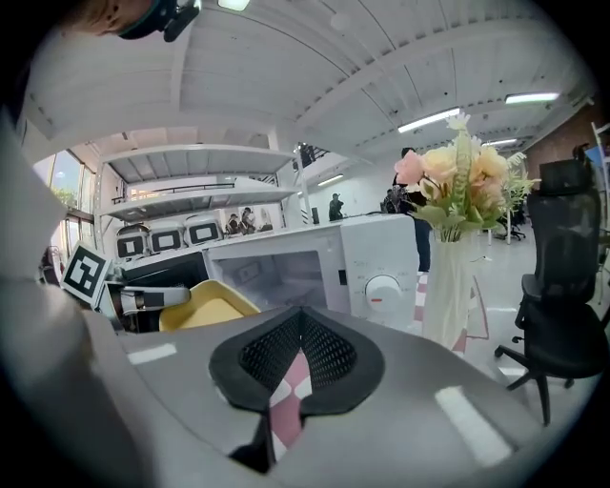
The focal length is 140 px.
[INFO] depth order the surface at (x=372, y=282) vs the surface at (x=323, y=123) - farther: The surface at (x=323, y=123)
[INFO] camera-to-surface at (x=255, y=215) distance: 4.23 meters
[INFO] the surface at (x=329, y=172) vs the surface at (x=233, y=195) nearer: The surface at (x=233, y=195)
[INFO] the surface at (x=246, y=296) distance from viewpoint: 0.42 meters
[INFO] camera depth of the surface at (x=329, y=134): 2.72 meters
